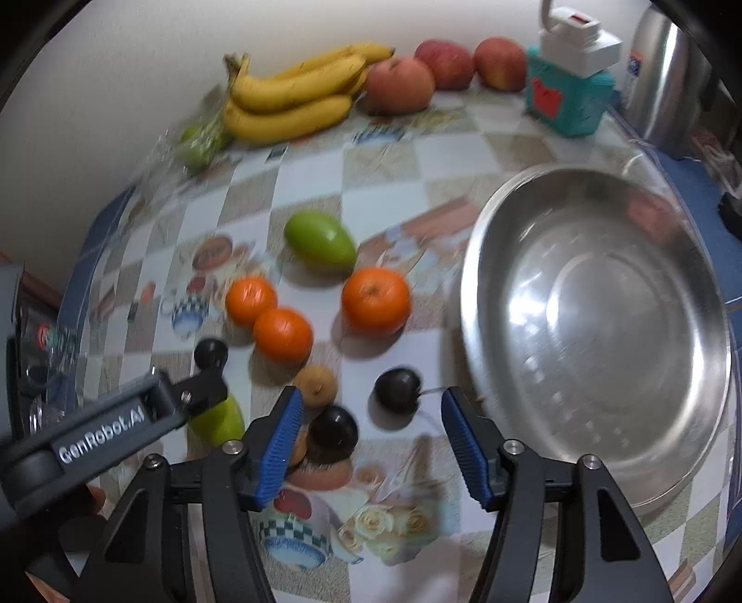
Query: Any idea how wide the dark stemmed fruit seen at column 397, row 388 is? Measure in inches.
Result: 1.0
Query: Straight-line distance, the brown fruit seen at column 316, row 385 to the empty steel bowl seen at column 607, row 324? Measure in inches.
Result: 7.3
Query: Compute the depth of the empty steel bowl seen at column 607, row 324 in camera coordinates. Measure in inches.
Result: 5.4
